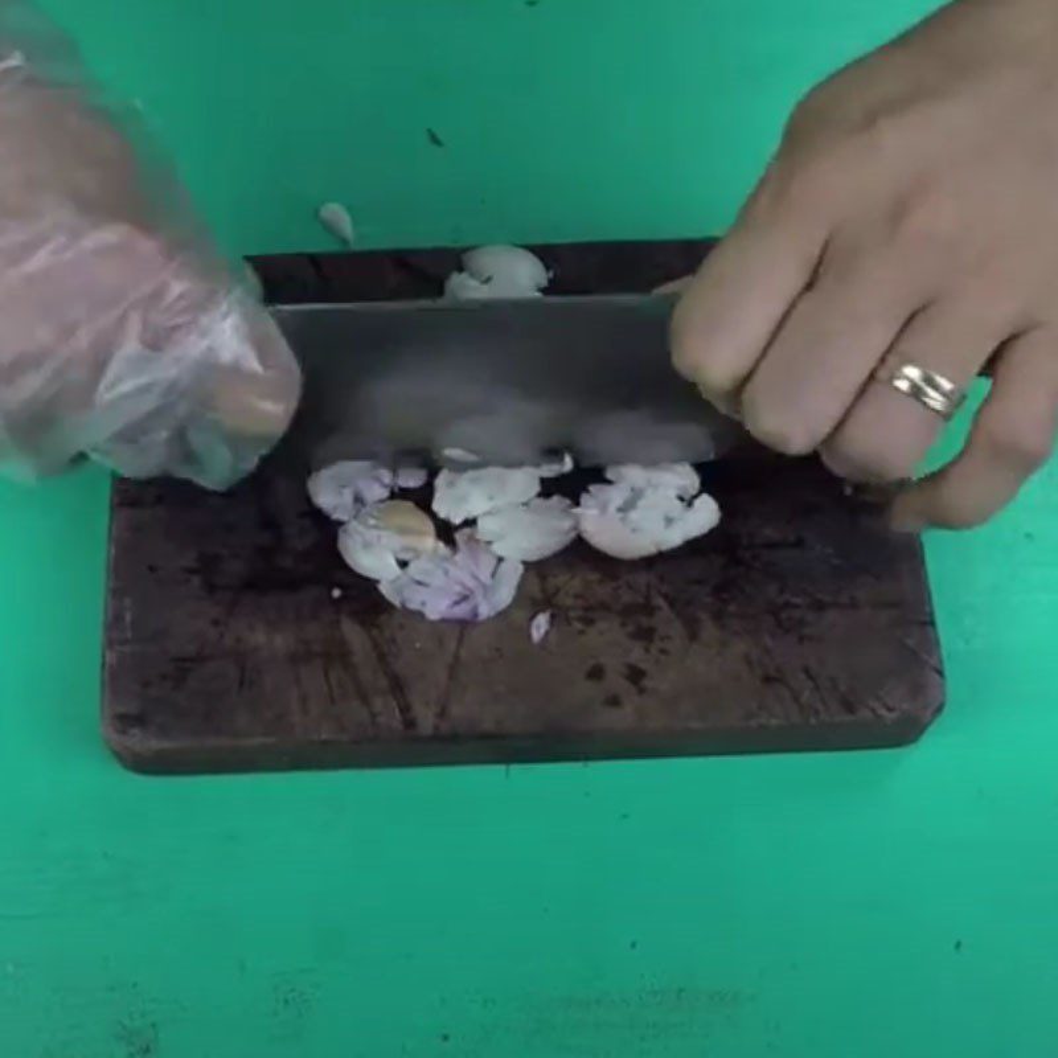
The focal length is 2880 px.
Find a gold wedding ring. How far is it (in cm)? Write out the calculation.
Location: (923, 388)
Opposite edges: (880, 368), (960, 404)
Size in pixels = sqrt((960 - 880)**2 + (404 - 368)**2) = 88 px
True size ~ 2.0 cm
Distance from the camera = focal length * true size / size in pixels = 2880 * 2.0 / 88 = 65.5 cm
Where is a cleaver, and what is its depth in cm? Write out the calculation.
Location: (497, 381)
Opposite edges: (303, 373), (735, 429)
Size in pixels = sqrt((735 - 303)**2 + (429 - 373)**2) = 436 px
True size ~ 11.2 cm
Distance from the camera = focal length * true size / size in pixels = 2880 * 11.2 / 436 = 74.0 cm
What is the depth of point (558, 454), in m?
0.77
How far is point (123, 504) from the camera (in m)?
0.77
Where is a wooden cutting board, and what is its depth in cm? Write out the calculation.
Location: (487, 692)
Opposite edges: (110, 612), (930, 612)
Size in pixels = 930 - 110 = 820 px
True size ~ 21.4 cm
Distance from the camera = focal length * true size / size in pixels = 2880 * 21.4 / 820 = 75.2 cm
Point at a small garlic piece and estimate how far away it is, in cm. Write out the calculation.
Location: (456, 583)
Opposite edges: (381, 591), (521, 574)
Size in pixels = sqrt((521 - 381)**2 + (591 - 574)**2) = 141 px
True size ~ 3.7 cm
Distance from the camera = focal length * true size / size in pixels = 2880 * 3.7 / 141 = 75.6 cm
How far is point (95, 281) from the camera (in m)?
0.68
